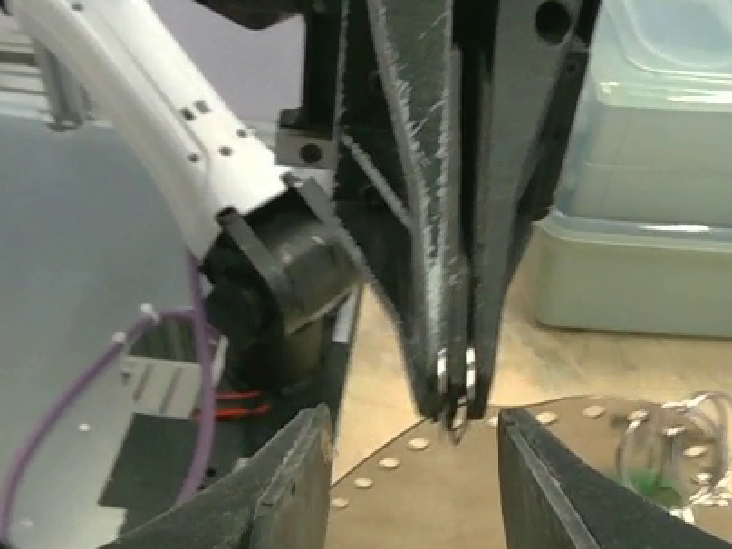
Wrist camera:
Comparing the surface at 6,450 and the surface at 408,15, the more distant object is the surface at 6,450.
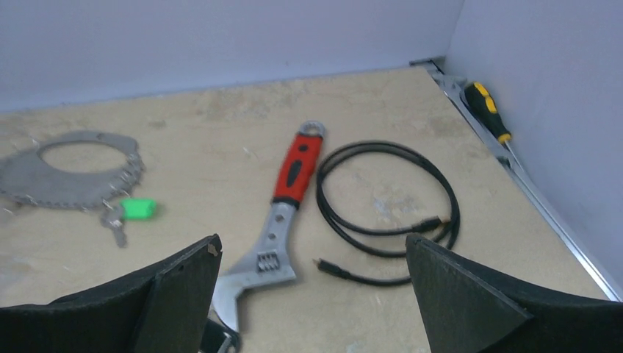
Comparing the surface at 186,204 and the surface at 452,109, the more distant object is the surface at 452,109.
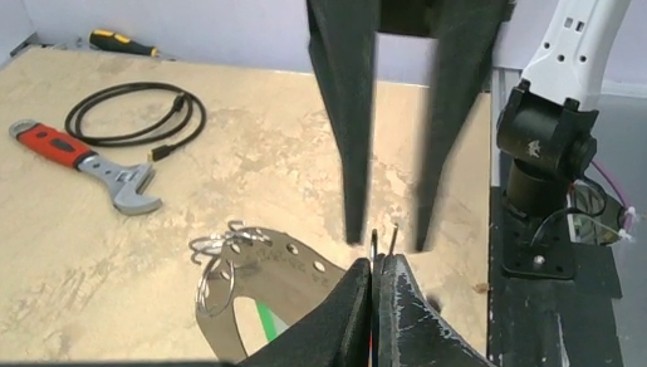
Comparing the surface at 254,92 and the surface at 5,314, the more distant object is the surface at 254,92.
